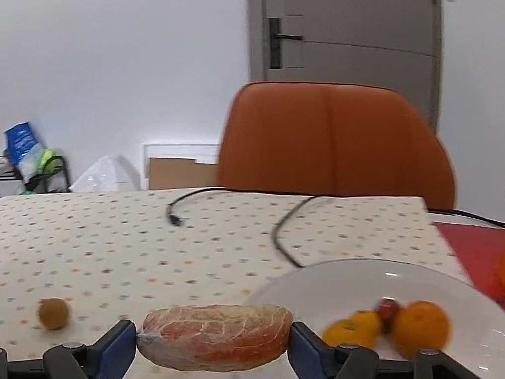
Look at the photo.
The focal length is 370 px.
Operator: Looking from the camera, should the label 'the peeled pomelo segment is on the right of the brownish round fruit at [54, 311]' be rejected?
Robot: no
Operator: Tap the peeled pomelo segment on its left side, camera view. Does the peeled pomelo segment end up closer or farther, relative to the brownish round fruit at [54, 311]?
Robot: farther
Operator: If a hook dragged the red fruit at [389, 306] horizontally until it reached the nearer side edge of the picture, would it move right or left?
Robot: right
